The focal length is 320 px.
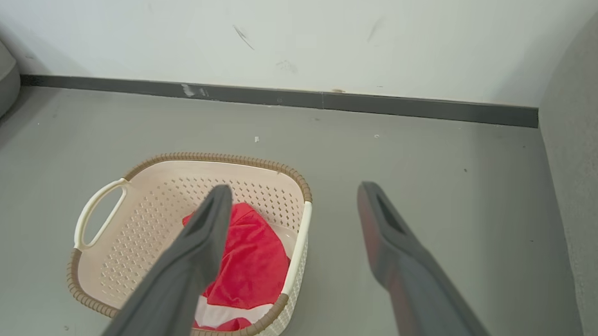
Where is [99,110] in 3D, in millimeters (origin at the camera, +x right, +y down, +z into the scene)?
(-526, -152, 807)

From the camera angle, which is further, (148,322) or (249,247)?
(249,247)

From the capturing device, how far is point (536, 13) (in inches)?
17.70

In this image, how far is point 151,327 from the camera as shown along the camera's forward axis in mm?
58

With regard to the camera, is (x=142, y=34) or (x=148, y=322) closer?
(x=148, y=322)

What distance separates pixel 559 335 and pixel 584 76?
0.307 metres

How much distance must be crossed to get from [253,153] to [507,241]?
0.449 meters

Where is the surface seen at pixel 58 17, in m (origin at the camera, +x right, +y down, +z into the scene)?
(-0.559, -0.355, 0.703)

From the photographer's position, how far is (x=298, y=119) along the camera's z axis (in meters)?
0.692

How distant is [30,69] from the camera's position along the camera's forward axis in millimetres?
903

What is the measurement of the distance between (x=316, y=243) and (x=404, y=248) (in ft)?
1.422

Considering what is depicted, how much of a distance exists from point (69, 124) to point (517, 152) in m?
1.006

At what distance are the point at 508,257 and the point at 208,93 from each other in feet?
2.197

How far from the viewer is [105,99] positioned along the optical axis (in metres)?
0.839

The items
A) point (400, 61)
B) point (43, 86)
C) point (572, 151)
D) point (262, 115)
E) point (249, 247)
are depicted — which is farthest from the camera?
point (43, 86)

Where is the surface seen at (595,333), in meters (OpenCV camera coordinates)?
(0.261, 0.145, 0.276)

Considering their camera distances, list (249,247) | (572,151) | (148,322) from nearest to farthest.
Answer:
(148,322)
(572,151)
(249,247)

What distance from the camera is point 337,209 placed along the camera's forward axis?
538 mm

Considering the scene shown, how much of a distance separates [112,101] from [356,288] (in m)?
0.775

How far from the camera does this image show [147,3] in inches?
24.09

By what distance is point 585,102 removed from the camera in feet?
1.171

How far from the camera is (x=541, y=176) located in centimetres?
53.2

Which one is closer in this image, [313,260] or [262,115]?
[313,260]
